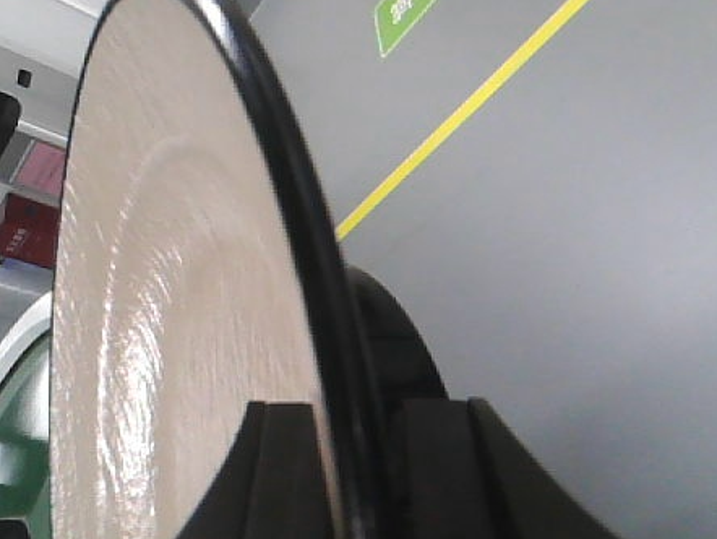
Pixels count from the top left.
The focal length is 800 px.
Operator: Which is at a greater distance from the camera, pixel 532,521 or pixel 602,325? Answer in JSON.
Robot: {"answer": "pixel 602,325"}
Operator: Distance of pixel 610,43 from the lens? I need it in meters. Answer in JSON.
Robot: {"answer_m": 1.62}
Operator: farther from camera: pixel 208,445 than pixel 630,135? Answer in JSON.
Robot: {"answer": false}
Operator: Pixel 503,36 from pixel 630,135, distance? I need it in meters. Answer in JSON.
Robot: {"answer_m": 0.62}
